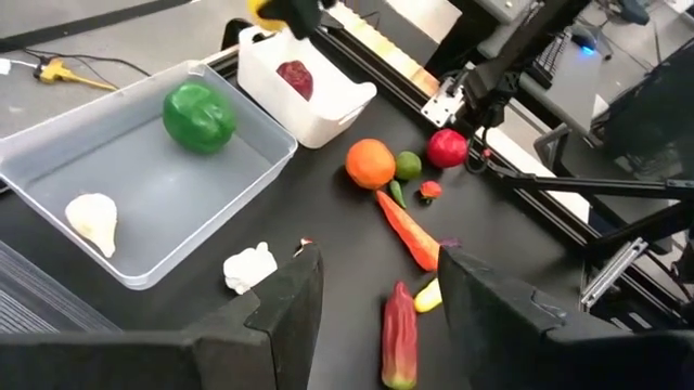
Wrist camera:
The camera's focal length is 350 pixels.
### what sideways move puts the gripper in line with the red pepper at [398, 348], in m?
Right: 0.05 m.

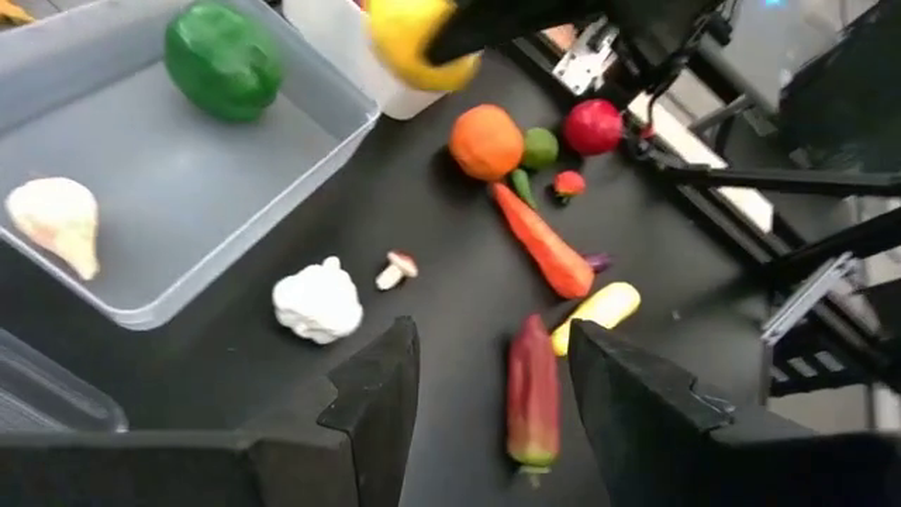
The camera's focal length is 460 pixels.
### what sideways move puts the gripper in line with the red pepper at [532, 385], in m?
Right: 0.05 m.

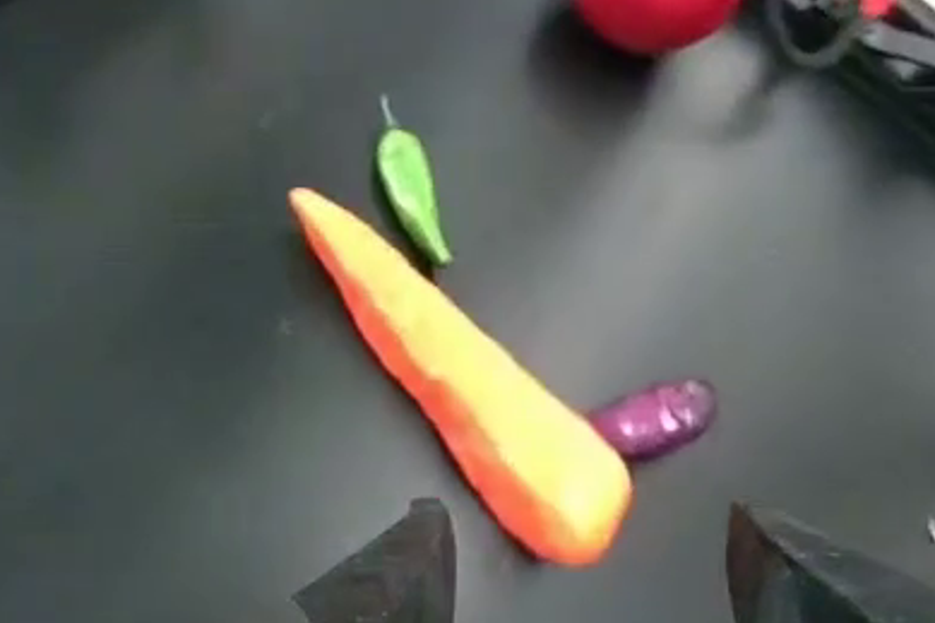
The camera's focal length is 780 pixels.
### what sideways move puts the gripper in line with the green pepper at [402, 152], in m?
Left: 0.05 m.

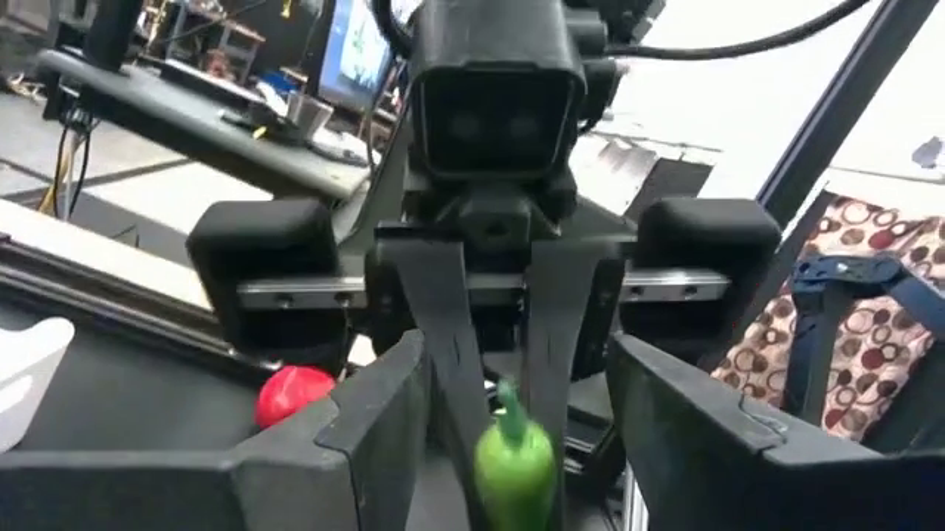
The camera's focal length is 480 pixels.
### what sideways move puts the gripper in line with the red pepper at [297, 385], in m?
Left: 0.16 m.

